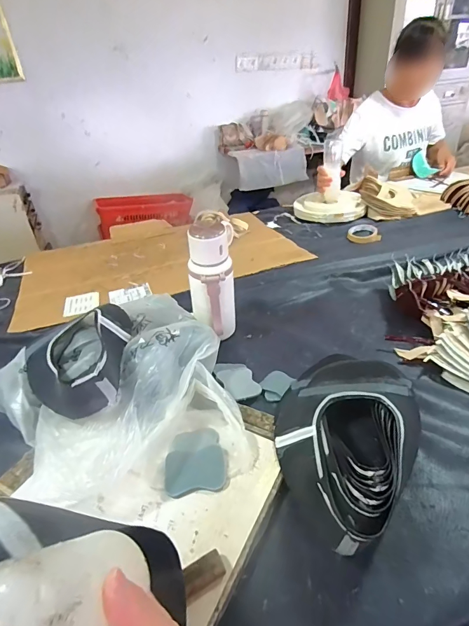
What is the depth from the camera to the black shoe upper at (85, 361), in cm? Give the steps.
Edge pixels: (29, 385), (133, 324)
True size across the line of sight ≈ 18.3 cm
Size in the image = √((133 - 29)² + (385 - 324)²) = 121 px
Focal length ≈ 370 px
Distance = focal length × true size / size in the image = 370 × 18.3 / 121 = 56.0 cm
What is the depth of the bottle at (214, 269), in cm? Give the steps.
Edge pixels: (211, 212), (215, 333)
True size across the line of sight ≈ 22.1 cm
Size in the image = √((215 - 211)² + (333 - 212)²) = 121 px
Distance = focal length × true size / size in the image = 370 × 22.1 / 121 = 67.6 cm
